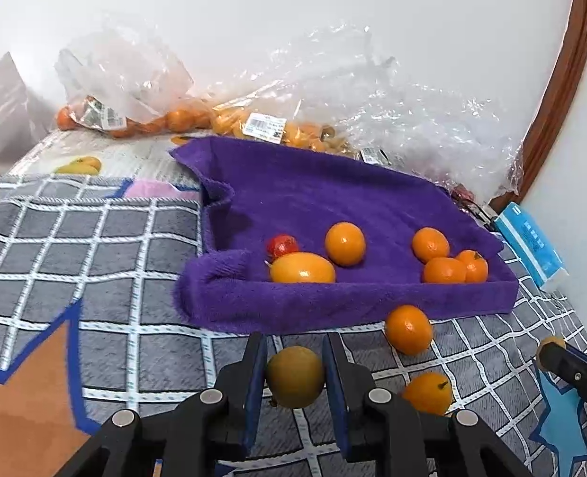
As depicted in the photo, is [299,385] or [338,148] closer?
[299,385]

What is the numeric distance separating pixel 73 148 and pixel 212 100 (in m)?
0.214

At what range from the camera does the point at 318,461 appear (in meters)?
0.111

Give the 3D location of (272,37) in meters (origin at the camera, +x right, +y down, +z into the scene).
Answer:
(-0.034, -0.325, 0.386)

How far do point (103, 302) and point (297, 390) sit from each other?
0.419 ft

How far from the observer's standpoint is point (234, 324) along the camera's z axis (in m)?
0.154

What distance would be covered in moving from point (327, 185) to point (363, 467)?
0.294 m

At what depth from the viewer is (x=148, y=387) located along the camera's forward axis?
0.118 metres

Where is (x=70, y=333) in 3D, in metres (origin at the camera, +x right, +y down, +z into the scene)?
(-0.125, 0.049, 0.122)

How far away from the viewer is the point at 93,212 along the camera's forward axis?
20.1 centimetres

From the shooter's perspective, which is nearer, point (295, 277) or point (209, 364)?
point (209, 364)

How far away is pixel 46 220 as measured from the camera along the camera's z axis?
0.579 feet

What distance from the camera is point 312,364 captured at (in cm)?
9.8

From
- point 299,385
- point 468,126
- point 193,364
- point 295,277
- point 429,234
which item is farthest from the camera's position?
point 468,126

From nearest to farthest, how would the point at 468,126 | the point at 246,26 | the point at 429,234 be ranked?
1. the point at 429,234
2. the point at 468,126
3. the point at 246,26

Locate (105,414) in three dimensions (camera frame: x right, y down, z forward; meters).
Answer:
(-0.091, 0.081, 0.098)

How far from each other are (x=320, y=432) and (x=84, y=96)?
1.375 ft

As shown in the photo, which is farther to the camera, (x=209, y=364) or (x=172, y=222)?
(x=172, y=222)

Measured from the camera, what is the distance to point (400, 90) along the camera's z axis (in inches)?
15.44

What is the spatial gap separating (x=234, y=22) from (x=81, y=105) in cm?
25.9

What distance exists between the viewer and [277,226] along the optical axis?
250 mm

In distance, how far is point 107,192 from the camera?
8.83 inches

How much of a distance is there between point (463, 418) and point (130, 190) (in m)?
0.280
